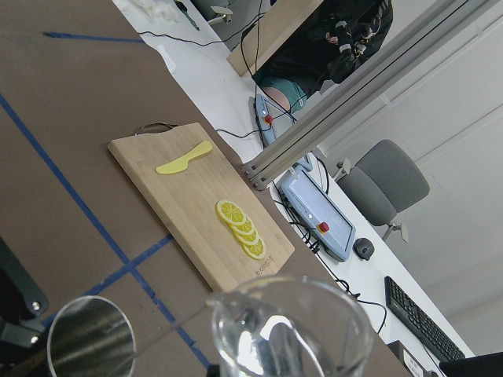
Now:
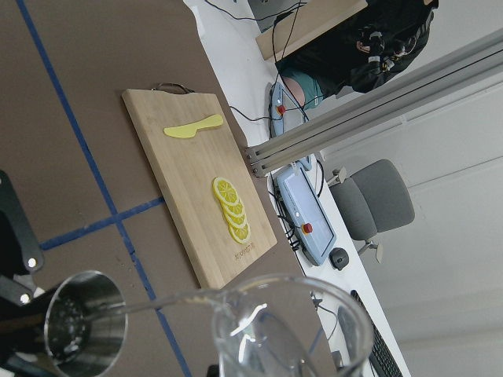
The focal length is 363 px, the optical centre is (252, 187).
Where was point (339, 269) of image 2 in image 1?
[367, 258]
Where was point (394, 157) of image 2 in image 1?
[393, 135]
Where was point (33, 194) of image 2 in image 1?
[43, 263]
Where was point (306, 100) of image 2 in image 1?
[291, 104]
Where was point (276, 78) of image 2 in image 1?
[255, 90]
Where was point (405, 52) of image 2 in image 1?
[372, 32]
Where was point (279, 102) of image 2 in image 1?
[264, 113]
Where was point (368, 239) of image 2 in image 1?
[389, 222]
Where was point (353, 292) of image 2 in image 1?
[387, 279]
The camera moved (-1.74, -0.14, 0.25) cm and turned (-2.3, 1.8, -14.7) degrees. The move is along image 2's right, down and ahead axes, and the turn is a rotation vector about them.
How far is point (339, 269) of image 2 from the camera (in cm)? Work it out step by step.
In image 1: (367, 258)
Lens distortion: small
Corrected for the turn = (367, 258) rotated by (2.3, -1.8, 14.7) degrees = (334, 267)
Parallax in x = 334 - 339 = -5 px, too small to triangulate
Estimated depth ~ 123.6 cm
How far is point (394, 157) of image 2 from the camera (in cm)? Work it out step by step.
In image 1: (393, 135)
Lens distortion: small
Corrected for the turn = (393, 135) rotated by (2.3, -1.8, 14.7) degrees = (391, 157)
Parallax in x = 391 - 394 = -3 px, too small to triangulate
Estimated depth ~ 249.7 cm
